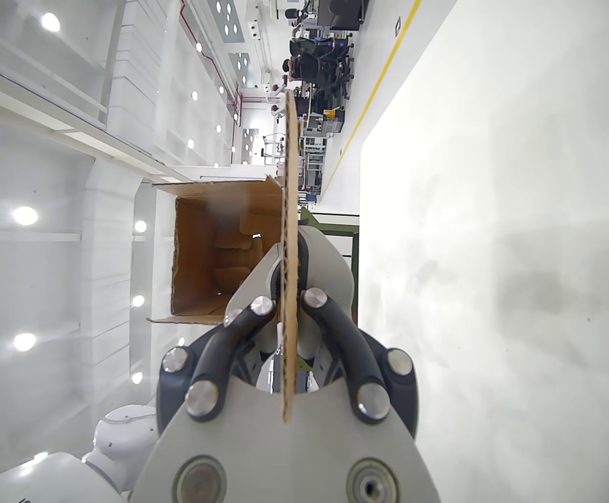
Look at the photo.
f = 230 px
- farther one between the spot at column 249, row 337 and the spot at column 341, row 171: The spot at column 341, row 171
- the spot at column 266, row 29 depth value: 550 cm
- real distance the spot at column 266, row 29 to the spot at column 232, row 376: 776 cm
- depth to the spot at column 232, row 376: 7 cm
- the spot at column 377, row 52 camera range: 253 cm
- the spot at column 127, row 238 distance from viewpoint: 440 cm
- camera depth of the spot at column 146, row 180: 479 cm
